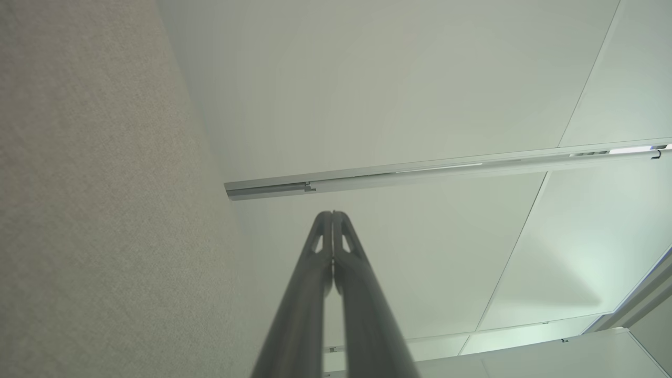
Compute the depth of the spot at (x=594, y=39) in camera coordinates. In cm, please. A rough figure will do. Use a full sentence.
Looking through the camera, the spot at (x=594, y=39) is about 55 centimeters away.

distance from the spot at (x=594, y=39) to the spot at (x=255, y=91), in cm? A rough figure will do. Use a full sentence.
Going straight from the spot at (x=594, y=39) to the spot at (x=255, y=91) covers 78 centimeters.

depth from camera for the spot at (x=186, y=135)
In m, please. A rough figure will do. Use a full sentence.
In camera coordinates, the spot at (x=186, y=135) has a depth of 0.31 meters.

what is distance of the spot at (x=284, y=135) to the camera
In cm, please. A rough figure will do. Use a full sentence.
In this image, the depth of the spot at (x=284, y=135) is roughly 65 centimeters.

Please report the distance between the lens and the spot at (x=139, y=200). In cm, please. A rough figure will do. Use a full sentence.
The estimated depth of the spot at (x=139, y=200) from the camera is 21 centimeters.

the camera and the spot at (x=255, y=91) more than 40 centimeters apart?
Yep.

